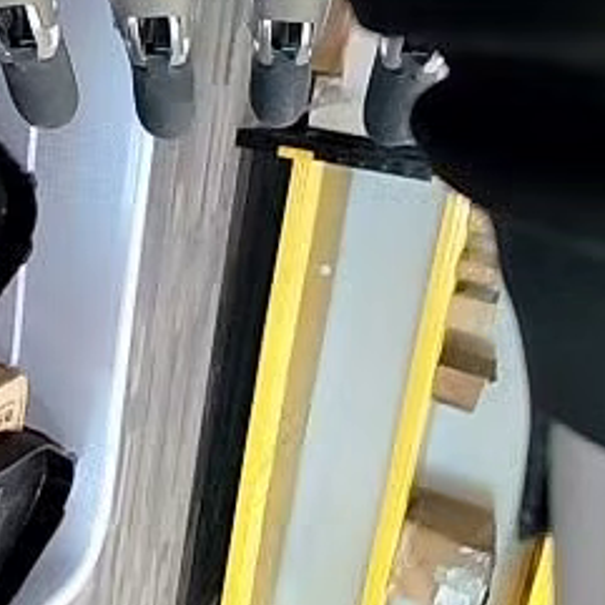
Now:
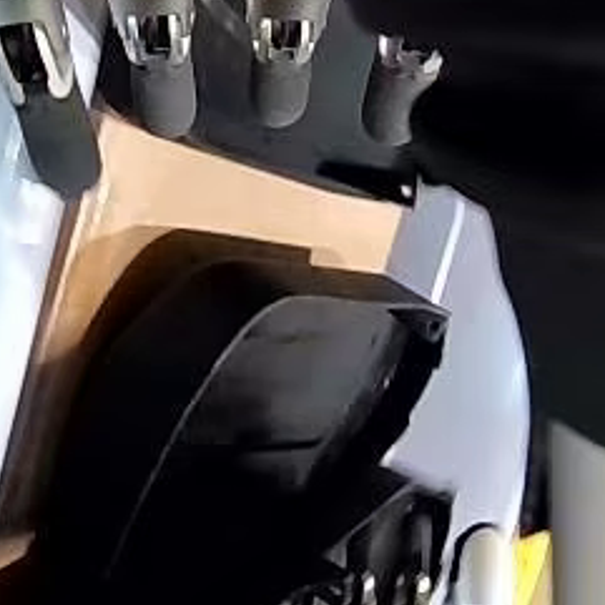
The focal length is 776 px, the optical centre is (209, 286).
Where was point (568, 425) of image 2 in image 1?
on the gripper
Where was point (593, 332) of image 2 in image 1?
on the gripper
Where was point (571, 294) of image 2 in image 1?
on the gripper
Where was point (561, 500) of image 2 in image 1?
on the gripper
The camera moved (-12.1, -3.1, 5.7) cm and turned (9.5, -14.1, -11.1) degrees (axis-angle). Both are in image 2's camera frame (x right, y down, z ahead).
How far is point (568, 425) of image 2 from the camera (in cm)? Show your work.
In image 1: it moves with the camera, so can't triangulate
Depth by eye ≈ 6.7 cm
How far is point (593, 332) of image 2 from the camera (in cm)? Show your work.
In image 1: it moves with the camera, so can't triangulate
Depth by eye ≈ 6.0 cm
